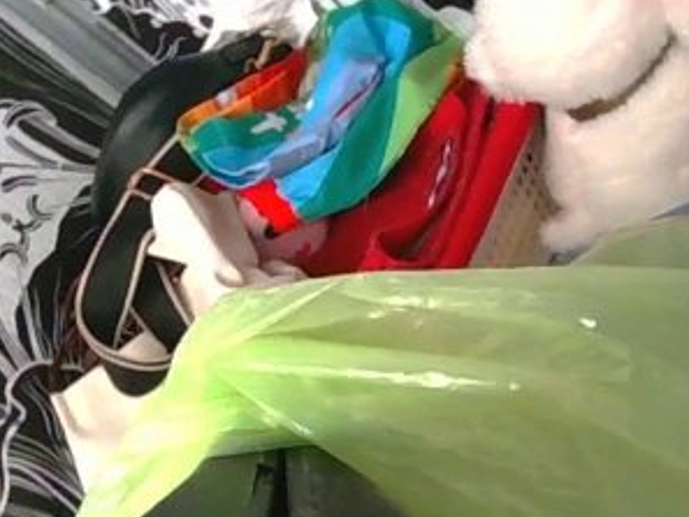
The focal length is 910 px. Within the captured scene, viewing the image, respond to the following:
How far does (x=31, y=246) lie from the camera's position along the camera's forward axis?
776 millimetres

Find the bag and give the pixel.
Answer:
(553, 404)

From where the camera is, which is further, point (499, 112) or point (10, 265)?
point (10, 265)

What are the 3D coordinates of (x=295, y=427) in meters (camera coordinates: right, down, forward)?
(-0.007, 0.023, 0.123)

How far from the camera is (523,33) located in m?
0.513

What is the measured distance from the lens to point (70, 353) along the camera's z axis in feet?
2.514

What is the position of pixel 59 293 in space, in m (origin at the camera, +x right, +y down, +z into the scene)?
(-0.254, 0.031, 0.785)

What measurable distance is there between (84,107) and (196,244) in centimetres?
30.7

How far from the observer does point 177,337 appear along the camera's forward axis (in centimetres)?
69.3

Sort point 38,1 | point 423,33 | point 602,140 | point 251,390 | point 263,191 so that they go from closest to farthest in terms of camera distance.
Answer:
point 251,390
point 602,140
point 263,191
point 423,33
point 38,1

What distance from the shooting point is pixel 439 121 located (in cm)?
63.7

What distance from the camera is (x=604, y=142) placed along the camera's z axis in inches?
22.12

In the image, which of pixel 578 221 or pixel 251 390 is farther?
pixel 578 221

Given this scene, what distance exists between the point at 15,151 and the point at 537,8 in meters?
0.489

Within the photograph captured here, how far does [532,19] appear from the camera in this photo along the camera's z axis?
0.506 meters

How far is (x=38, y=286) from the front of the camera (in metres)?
0.773

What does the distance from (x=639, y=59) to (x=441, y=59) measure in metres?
0.201
